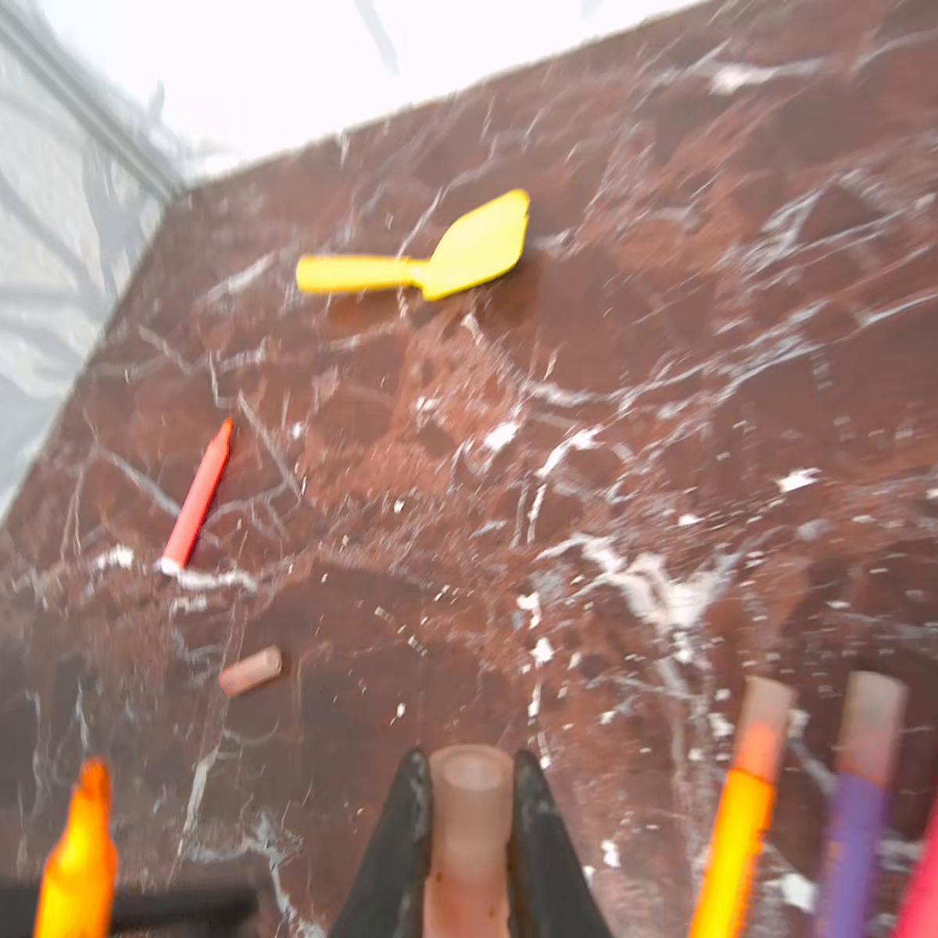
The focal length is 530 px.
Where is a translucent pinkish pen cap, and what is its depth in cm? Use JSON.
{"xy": [468, 819], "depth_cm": 9.2}
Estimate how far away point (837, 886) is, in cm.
17.9
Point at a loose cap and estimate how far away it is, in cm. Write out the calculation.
Location: (252, 671)
Edges: (221, 687), (282, 657)
Size in pixels = √((282 - 221)² + (687 - 657)²) = 68 px
True size ≈ 4.2 cm
Depth = focal length × true size / size in pixels = 530 × 4.2 / 68 = 32.7 cm
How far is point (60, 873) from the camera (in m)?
0.127
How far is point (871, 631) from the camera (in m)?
0.214
